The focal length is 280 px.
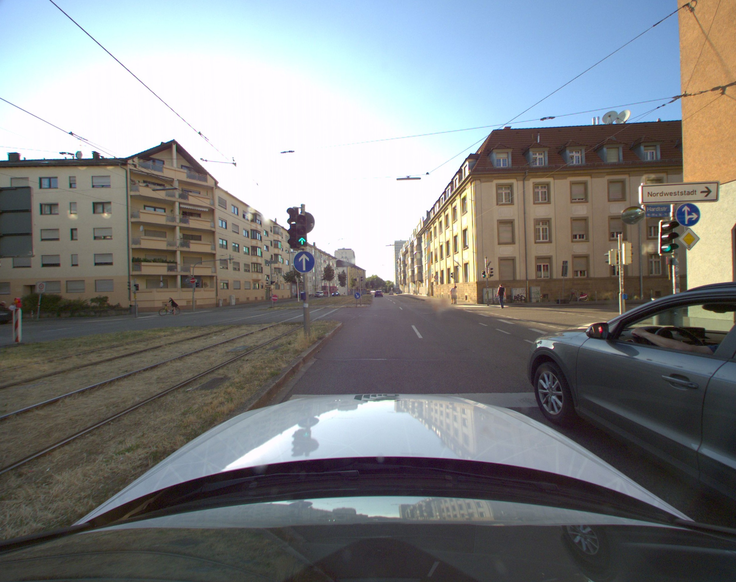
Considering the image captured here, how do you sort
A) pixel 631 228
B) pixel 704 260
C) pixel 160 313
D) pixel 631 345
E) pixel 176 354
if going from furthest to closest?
1. pixel 160 313
2. pixel 631 228
3. pixel 704 260
4. pixel 176 354
5. pixel 631 345

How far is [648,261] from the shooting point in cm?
2458

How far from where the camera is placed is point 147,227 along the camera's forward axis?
31.1 m

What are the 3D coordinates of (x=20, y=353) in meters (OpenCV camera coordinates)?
(-8.95, 1.61, 6.98)

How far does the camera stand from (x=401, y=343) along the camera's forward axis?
25.4 ft

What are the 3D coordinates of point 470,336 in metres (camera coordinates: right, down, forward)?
(3.11, 1.49, 8.81)

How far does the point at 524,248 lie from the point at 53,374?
92.7ft

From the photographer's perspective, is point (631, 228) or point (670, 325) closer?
point (670, 325)

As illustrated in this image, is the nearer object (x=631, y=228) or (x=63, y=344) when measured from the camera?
(x=63, y=344)

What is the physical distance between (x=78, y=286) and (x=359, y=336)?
1478 inches

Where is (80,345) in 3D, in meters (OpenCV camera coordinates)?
(-8.65, 1.64, 8.13)

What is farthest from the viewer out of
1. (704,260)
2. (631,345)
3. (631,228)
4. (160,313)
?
(160,313)

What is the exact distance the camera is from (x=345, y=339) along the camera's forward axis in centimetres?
850

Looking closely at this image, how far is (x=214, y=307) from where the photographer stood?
35174 mm

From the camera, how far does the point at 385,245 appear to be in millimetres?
42683

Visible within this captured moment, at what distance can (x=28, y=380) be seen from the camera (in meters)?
4.82

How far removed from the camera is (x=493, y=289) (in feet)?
80.4

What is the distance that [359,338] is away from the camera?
874 cm

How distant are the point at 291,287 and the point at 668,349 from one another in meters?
67.1

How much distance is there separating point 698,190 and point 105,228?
143 feet

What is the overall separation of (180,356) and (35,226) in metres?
5.35

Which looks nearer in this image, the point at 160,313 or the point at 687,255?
the point at 687,255

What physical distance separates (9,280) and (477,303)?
4866 cm
